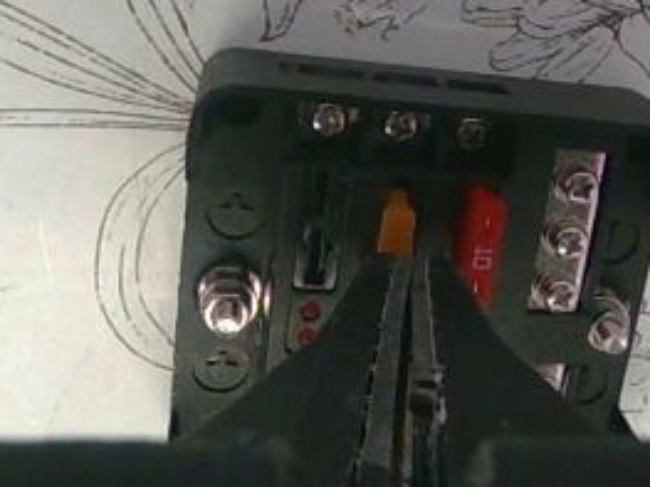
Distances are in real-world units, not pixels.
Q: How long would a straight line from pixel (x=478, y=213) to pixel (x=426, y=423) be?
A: 7.8 centimeters or so.
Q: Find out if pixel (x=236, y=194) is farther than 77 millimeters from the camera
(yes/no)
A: yes
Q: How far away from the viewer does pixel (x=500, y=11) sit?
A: It's about 17.5 centimeters away.
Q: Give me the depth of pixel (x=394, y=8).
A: About 17.4 centimeters.
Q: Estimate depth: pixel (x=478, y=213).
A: I'd say 16.0 centimeters.
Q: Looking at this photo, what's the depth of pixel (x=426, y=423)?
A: The depth is 8.6 centimeters.
